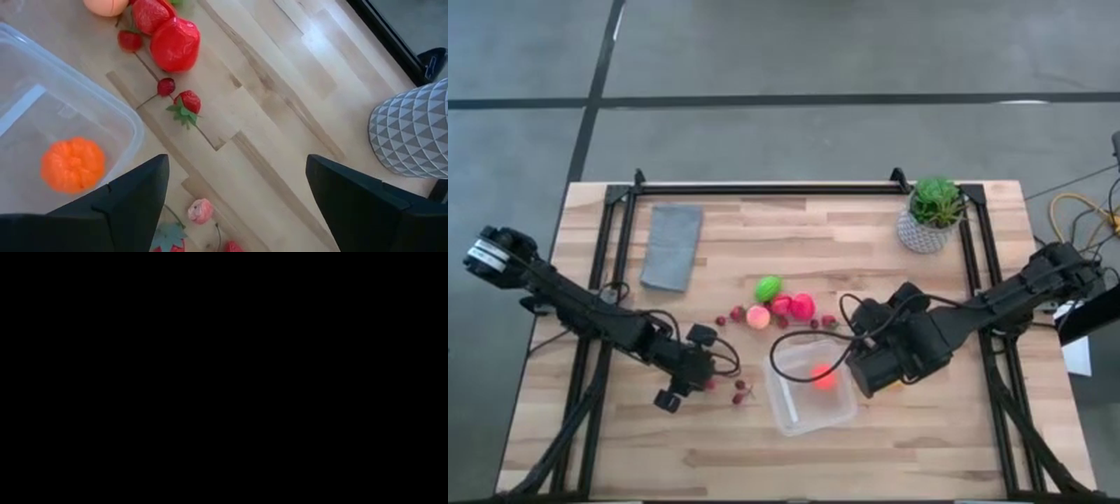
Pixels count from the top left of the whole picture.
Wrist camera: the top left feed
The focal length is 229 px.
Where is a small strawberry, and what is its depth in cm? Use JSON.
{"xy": [187, 103], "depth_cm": 25.9}
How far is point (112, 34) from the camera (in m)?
0.28
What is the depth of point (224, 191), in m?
0.28
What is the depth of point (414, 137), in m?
0.28
